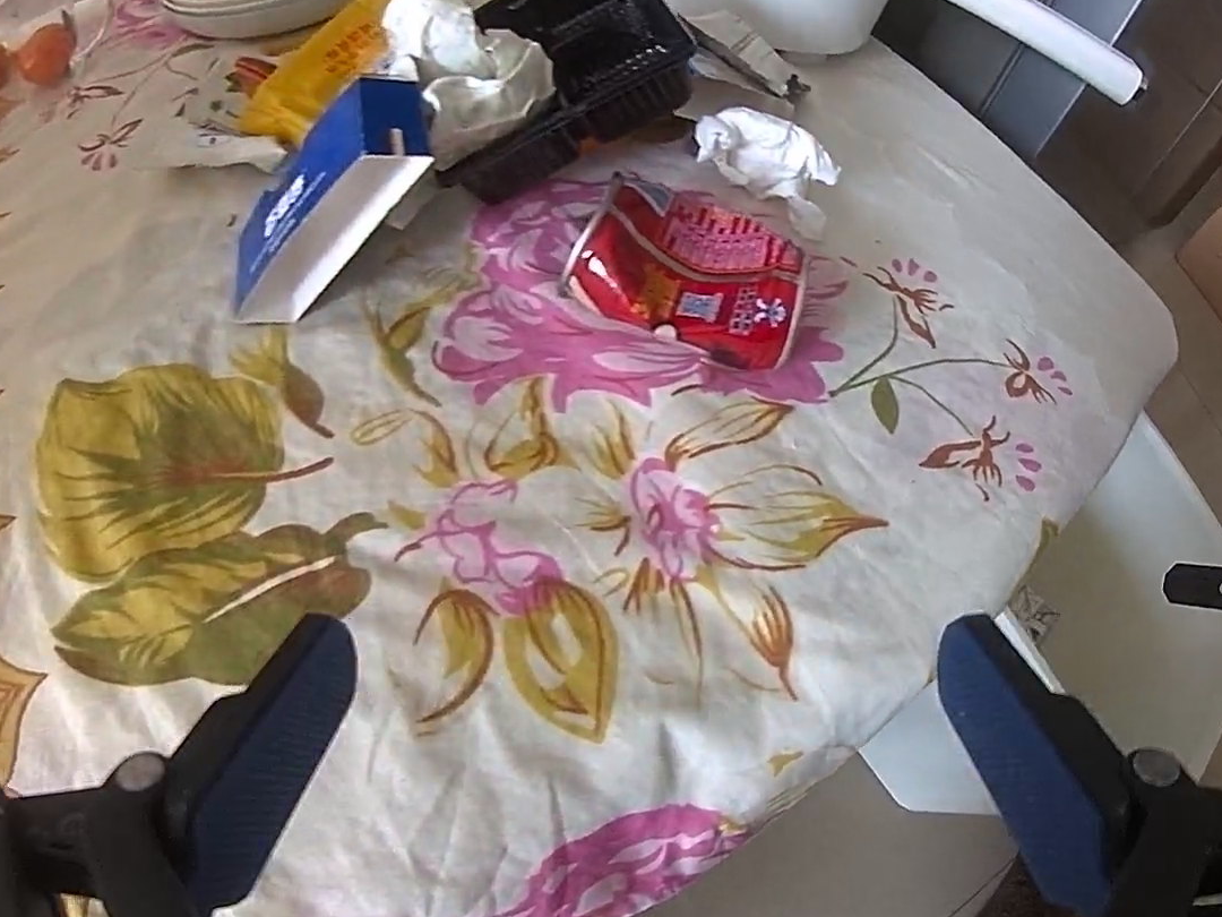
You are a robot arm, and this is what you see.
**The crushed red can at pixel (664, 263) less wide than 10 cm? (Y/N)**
Y

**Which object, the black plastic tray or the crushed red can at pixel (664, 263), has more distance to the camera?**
The black plastic tray

